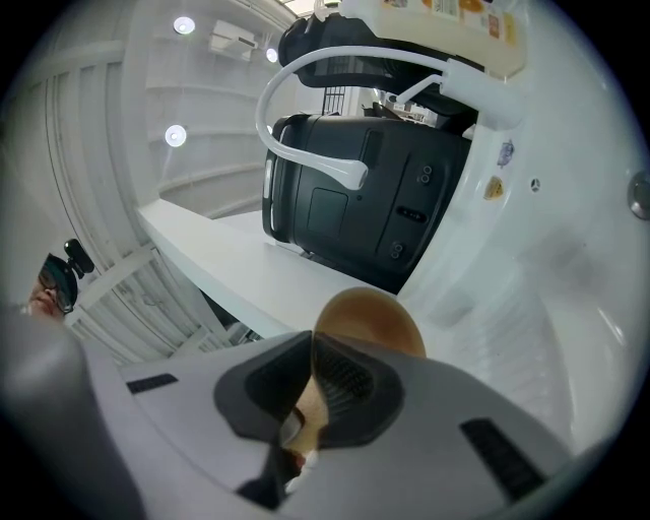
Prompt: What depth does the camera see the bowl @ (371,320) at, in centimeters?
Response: Its depth is about 14.6 centimeters.

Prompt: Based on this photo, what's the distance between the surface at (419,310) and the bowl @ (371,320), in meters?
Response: They're about 0.205 meters apart.

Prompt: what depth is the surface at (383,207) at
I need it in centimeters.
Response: 41.0 centimeters, roughly.

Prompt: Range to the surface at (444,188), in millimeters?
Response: It's about 320 millimeters away.

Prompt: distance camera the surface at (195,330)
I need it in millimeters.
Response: Maybe 2007 millimeters.

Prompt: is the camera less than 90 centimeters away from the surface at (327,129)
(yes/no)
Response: yes

